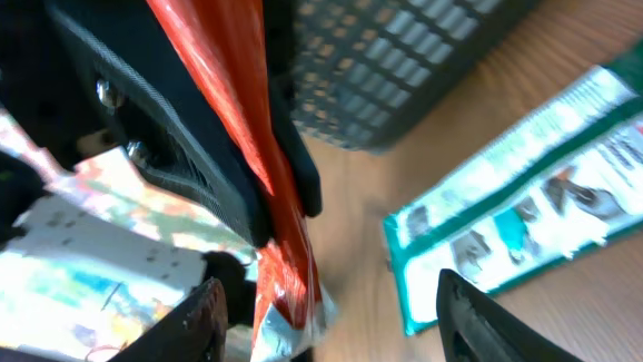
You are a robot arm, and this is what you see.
- greater camera distance (the surface at (504, 195), the surface at (458, 354)): The surface at (504, 195).
- the surface at (224, 35) z-depth: 0.063 meters.
- depth of the surface at (264, 197): 0.075 meters.
- the surface at (25, 230) z-depth: 0.355 meters.
- real distance the surface at (504, 195) to the surface at (264, 197): 0.297 meters.
- the surface at (612, 42) camera depth: 0.303 meters.
- camera depth of the surface at (279, 31): 0.152 meters.
